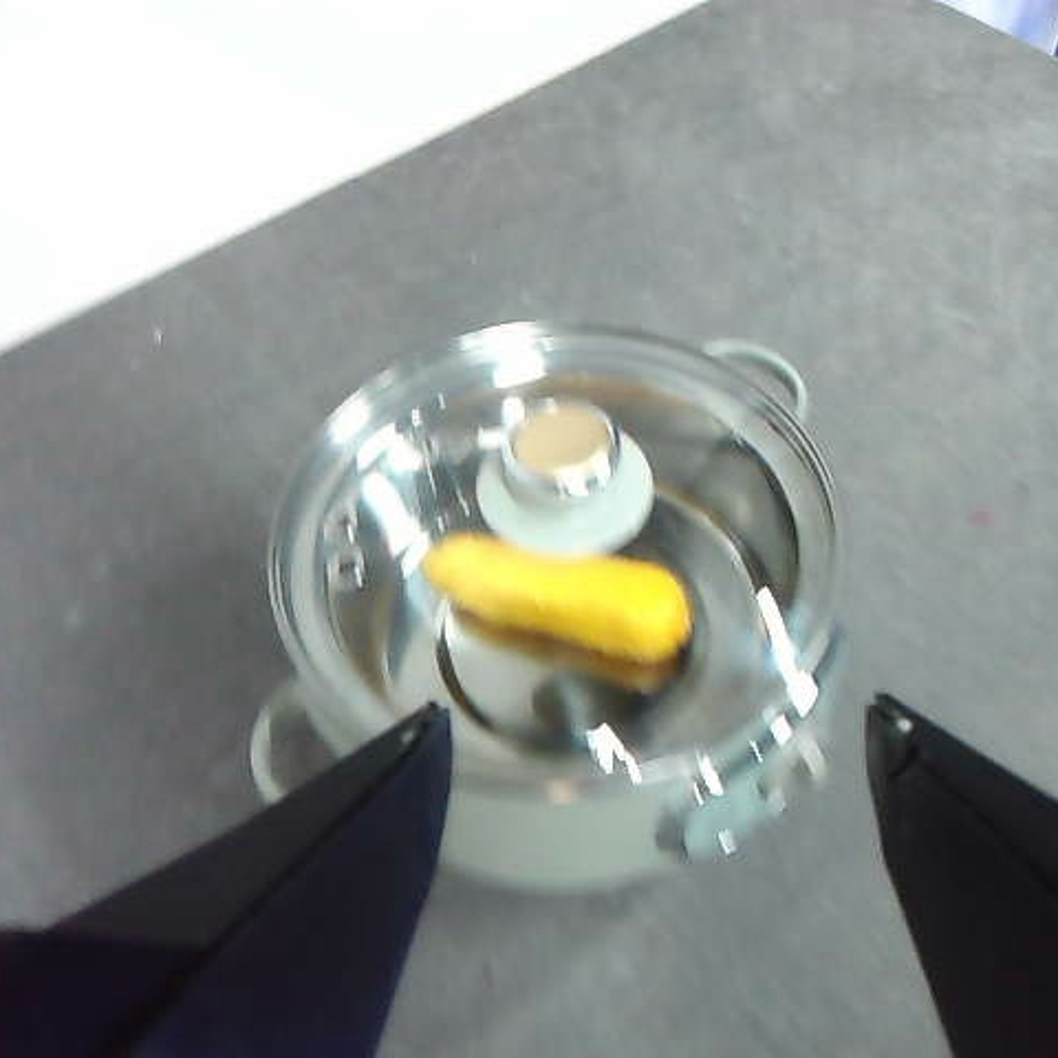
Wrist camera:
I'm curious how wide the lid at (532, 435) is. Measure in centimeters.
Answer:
23.6 centimeters
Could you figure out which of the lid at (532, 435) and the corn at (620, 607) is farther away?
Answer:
the corn
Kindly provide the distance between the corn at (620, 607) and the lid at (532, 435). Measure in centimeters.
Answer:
12.2 centimeters
